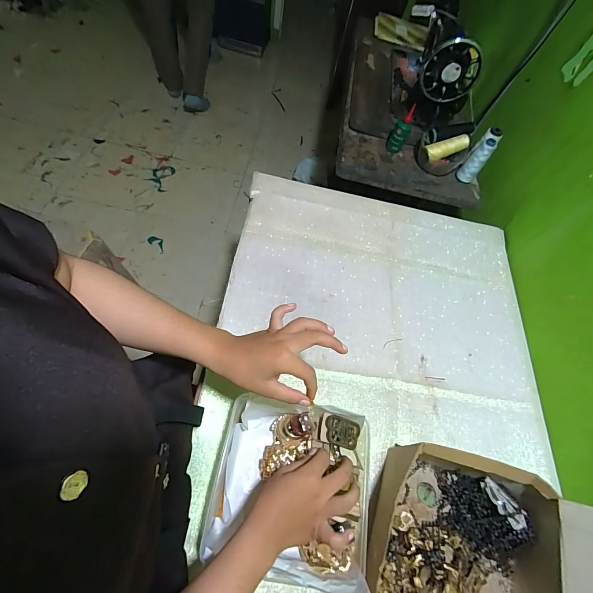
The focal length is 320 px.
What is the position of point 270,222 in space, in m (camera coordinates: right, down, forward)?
(-0.055, -0.155, 0.675)

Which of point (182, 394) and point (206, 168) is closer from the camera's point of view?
point (182, 394)

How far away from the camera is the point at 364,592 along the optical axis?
0.349 metres

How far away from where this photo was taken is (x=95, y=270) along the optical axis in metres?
0.345

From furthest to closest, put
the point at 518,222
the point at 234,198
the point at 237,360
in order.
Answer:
the point at 234,198 → the point at 518,222 → the point at 237,360

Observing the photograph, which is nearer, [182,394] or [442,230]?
[182,394]

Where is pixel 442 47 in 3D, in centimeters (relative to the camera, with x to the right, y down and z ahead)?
(31.8, -54.4, 70.1)

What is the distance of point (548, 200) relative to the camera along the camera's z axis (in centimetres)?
65.9

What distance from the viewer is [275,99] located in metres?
2.130

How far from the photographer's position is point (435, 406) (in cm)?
54.7

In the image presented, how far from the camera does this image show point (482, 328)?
24.86 inches

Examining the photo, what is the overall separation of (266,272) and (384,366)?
0.917 feet

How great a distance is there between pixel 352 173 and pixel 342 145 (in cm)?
9.0

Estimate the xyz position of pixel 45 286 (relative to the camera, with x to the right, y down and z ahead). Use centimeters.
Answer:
(-16.4, -0.6, 21.0)

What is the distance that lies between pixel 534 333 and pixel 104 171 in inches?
72.68

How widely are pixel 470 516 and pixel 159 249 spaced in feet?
4.647

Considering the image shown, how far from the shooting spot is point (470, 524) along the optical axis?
439mm

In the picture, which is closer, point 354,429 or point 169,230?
point 354,429

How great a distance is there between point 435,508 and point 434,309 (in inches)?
13.27

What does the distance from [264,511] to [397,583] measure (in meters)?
0.213

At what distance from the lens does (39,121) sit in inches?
64.86

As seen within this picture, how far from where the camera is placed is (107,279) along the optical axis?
0.346 m

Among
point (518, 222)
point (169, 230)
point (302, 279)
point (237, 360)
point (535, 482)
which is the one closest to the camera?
point (237, 360)
